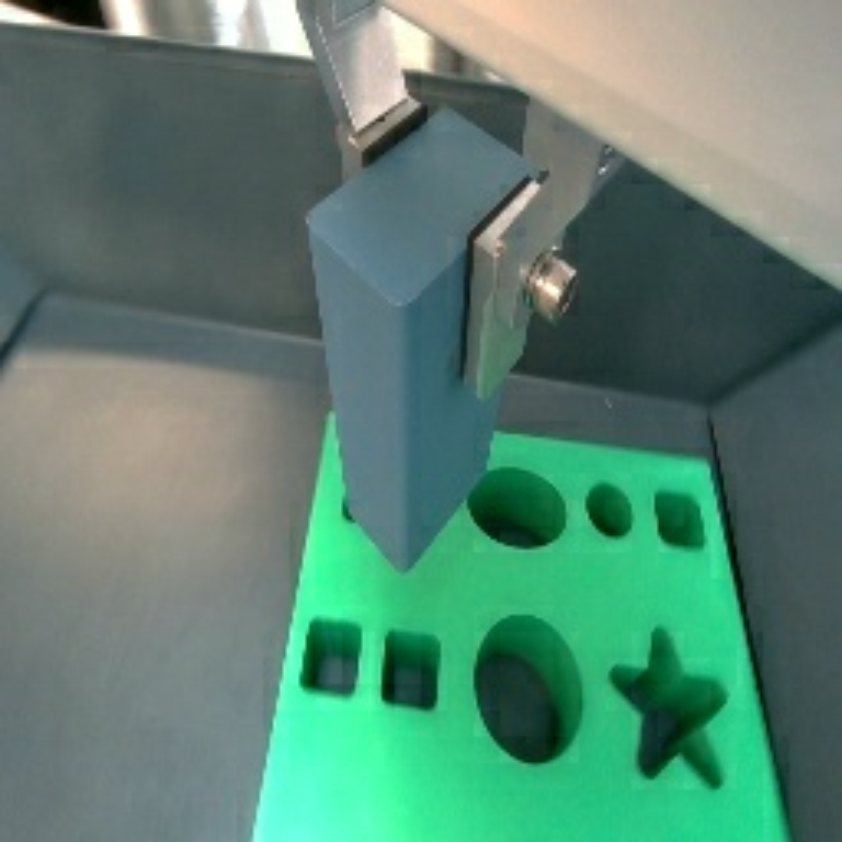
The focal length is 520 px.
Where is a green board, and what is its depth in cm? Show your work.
Location: (567, 659)
Opposite edges: (291, 631), (741, 631)
Size in pixels = 741 - 291 = 450 px
Actual size ≈ 23.1 cm
Distance = focal length · actual size / size in pixels = 520 · 23.1 / 450 = 26.7 cm
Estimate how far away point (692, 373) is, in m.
0.375
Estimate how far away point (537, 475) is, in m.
0.301
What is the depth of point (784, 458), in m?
0.327
